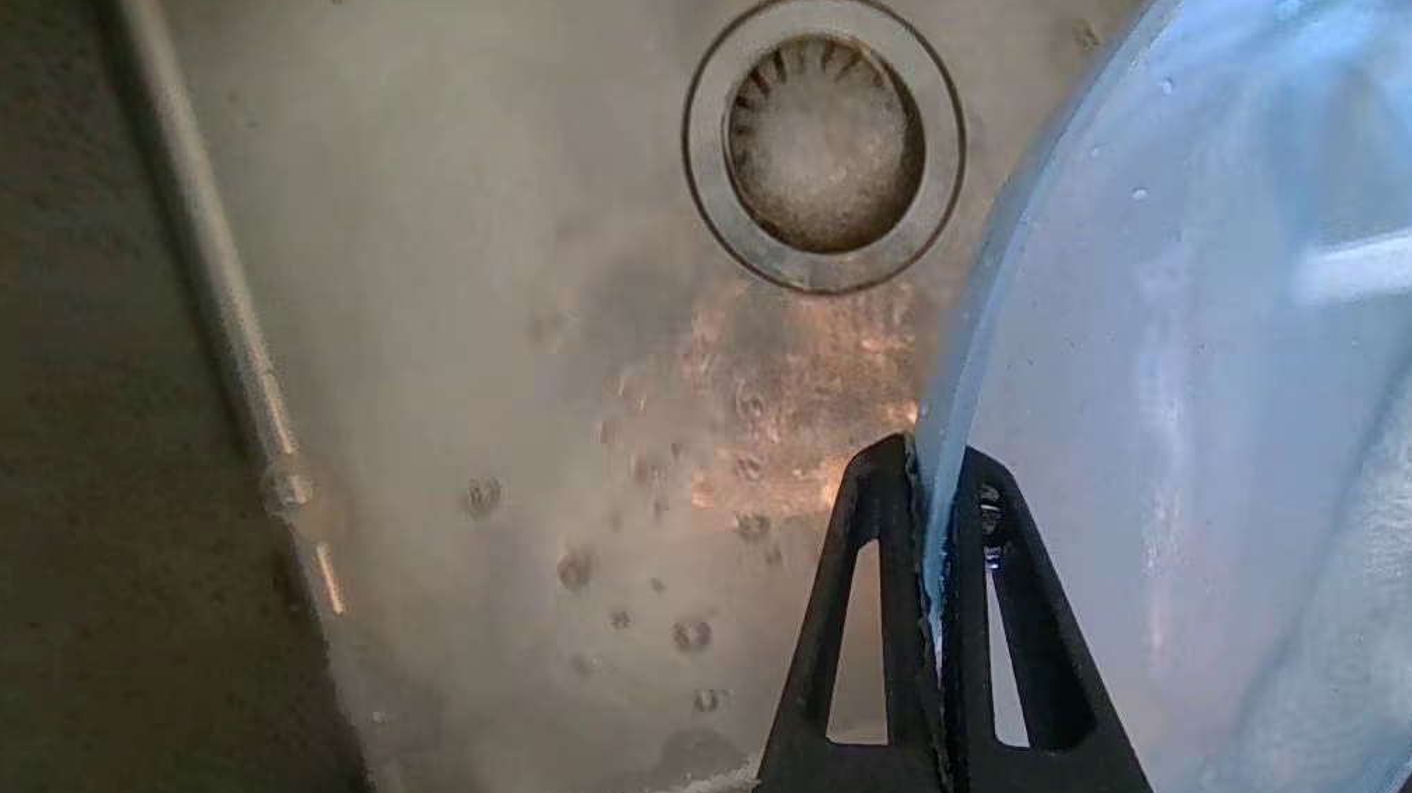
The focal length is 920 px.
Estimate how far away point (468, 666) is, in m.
0.39
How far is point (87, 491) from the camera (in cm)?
25.1
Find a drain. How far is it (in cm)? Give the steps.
Pixel: (822, 126)
Opposite edges: (685, 144), (962, 144)
Span in pixels = 962 - 685 = 277 px
Real span ≈ 11.6 cm
Depth = focal length · real span / span in pixels = 920 · 11.6 / 277 = 38.5 cm
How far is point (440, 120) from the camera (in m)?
0.34
